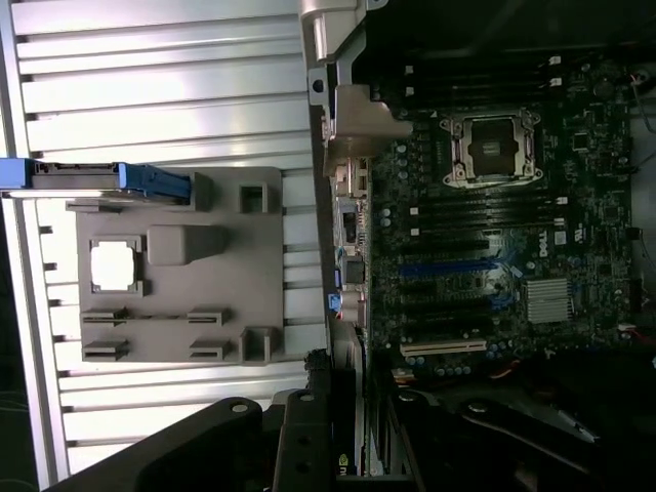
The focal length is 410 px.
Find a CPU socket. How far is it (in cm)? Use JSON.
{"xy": [493, 144], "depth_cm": 40.3}
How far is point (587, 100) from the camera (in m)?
0.403
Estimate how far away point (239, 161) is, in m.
0.426
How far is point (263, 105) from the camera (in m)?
0.421
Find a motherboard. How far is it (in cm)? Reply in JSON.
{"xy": [499, 209], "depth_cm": 40.8}
